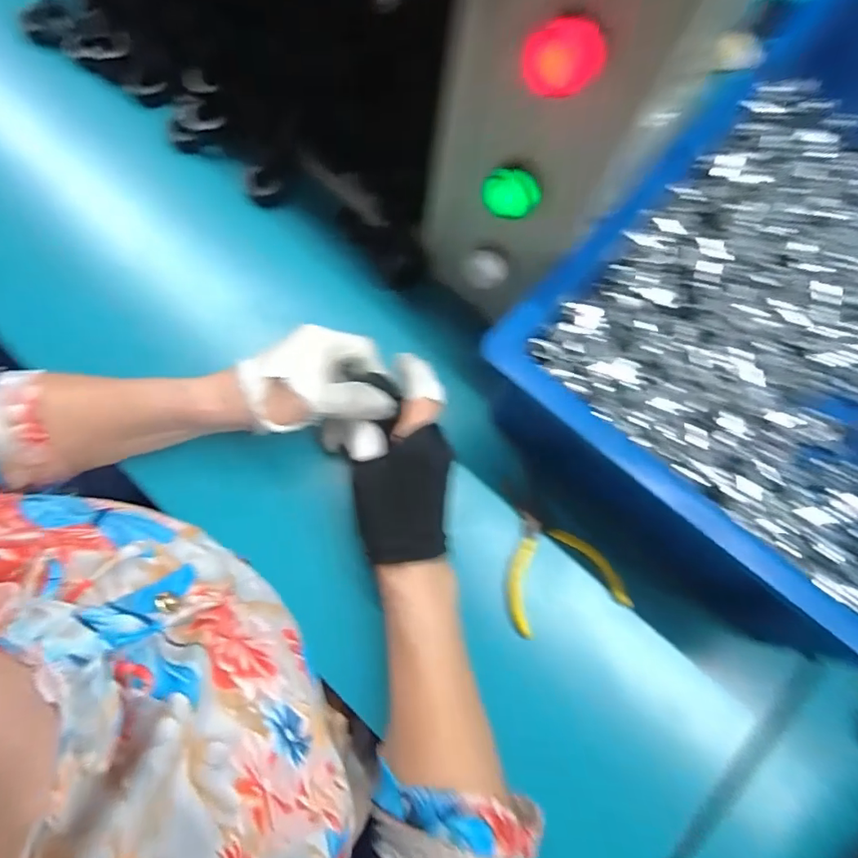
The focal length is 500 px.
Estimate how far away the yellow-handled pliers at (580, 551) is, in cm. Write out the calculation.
Opposite edges: (504, 598), (631, 599)
True size across the line of sight ≈ 9.5 cm
Size in pixels = √((631 − 504)² + (599 − 598)²) = 127 px
Distance = focal length × true size ÷ size in pixels = 500 × 9.5 ÷ 127 = 37.4 cm
